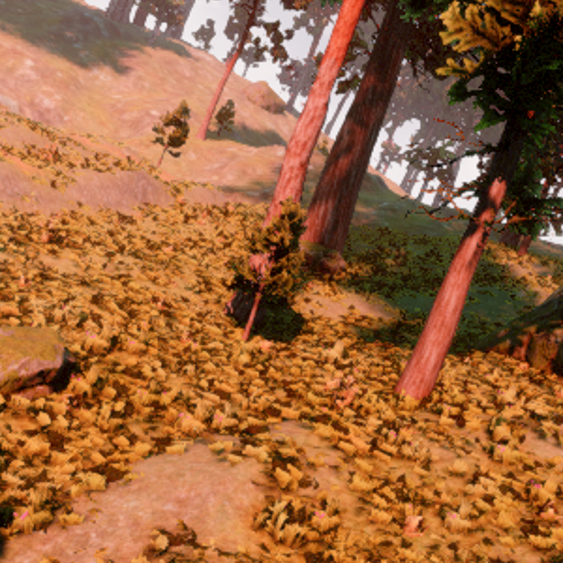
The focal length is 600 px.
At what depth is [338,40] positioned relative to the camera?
16.9 m

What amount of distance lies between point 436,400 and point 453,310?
6.25 ft

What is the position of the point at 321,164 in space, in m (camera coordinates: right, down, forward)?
(3.83, -10.03, 52.91)

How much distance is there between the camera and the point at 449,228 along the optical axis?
4126cm

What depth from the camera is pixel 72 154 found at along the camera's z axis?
27.9 meters

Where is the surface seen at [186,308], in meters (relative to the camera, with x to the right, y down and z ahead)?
(-2.39, 0.77, 16.54)

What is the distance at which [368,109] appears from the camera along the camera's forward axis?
979 inches

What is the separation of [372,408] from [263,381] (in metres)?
2.57

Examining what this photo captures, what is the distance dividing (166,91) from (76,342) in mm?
58284

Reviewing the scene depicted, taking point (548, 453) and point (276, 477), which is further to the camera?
point (548, 453)

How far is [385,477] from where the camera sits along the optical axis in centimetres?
825

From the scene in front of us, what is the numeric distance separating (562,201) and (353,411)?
25.4 feet

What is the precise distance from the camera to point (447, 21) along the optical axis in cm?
994

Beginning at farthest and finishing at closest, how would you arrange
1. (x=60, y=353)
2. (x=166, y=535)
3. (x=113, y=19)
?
(x=113, y=19), (x=60, y=353), (x=166, y=535)

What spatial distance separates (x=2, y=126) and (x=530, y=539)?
26.3 m

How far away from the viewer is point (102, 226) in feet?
74.2

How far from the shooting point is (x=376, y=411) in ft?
34.3

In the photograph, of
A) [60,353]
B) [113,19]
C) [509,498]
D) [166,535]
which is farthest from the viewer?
[113,19]

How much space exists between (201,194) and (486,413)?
2210 centimetres

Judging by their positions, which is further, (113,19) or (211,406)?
(113,19)

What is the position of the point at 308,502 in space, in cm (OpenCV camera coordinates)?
(38, 283, 753)

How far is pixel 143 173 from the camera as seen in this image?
1076 inches

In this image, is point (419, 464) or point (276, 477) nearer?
point (276, 477)
